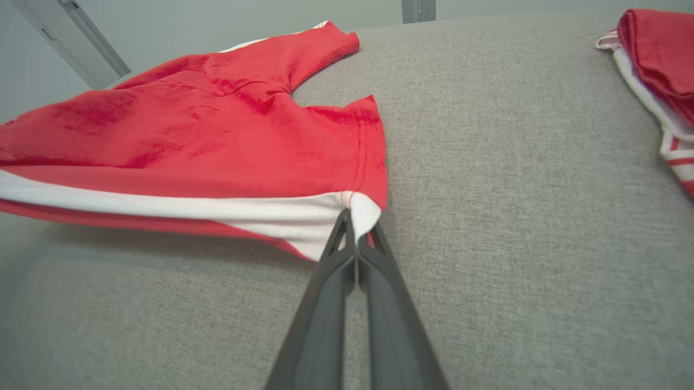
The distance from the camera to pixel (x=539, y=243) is 0.128 m.
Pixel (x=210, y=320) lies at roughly 0.147 m from the camera.
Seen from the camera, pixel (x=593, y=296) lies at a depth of 0.111 m.
